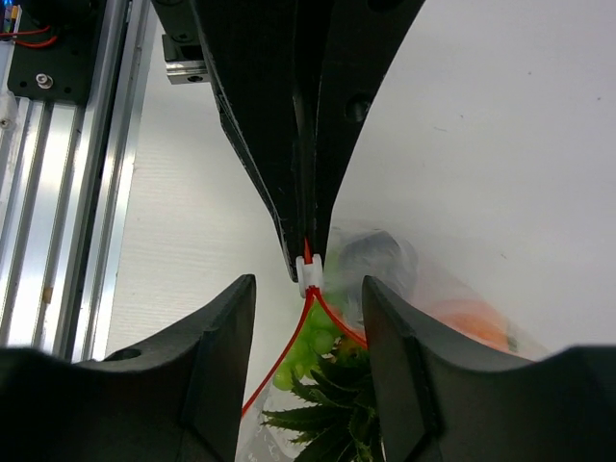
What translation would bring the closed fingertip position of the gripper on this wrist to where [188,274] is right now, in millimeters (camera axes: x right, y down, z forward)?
(-117, 19, 212)

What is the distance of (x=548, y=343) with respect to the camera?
39.8 centimetres

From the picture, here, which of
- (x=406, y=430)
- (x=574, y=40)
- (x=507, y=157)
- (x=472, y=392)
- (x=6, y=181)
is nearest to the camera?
(x=472, y=392)

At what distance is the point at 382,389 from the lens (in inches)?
4.22

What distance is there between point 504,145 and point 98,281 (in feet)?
1.47

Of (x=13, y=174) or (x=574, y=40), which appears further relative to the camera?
(x=574, y=40)

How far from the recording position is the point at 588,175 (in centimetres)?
43.1

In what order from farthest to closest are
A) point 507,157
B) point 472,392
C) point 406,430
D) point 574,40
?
point 574,40 > point 507,157 > point 406,430 > point 472,392

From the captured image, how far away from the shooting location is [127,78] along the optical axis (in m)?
0.38

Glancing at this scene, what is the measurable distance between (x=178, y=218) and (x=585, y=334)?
446 millimetres

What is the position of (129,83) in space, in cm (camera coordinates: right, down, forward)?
(-18.7, -15.6, 38.3)

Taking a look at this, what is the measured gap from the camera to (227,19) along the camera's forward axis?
79 mm

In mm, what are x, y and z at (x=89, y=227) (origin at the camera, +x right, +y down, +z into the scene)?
(-212, -7, 357)

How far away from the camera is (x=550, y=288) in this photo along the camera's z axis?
406 millimetres

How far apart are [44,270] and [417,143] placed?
39.0cm

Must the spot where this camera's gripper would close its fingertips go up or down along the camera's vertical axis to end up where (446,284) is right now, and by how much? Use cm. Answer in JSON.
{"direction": "down", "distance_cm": 3.2}

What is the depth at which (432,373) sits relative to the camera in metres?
0.07

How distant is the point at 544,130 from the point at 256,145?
44.1 cm

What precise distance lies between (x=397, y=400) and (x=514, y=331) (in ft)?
1.21

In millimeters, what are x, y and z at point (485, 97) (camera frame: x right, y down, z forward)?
(199, -157, 428)

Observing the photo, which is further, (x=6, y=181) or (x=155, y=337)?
(x=6, y=181)

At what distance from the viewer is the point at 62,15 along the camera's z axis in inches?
14.08

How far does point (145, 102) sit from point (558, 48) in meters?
0.48

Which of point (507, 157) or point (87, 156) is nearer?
point (87, 156)

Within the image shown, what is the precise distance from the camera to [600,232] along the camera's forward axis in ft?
1.39

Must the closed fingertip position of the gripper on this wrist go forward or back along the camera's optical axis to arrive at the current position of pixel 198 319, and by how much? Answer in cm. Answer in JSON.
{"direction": "back", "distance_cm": 5.1}

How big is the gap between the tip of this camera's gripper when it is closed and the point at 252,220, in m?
0.24
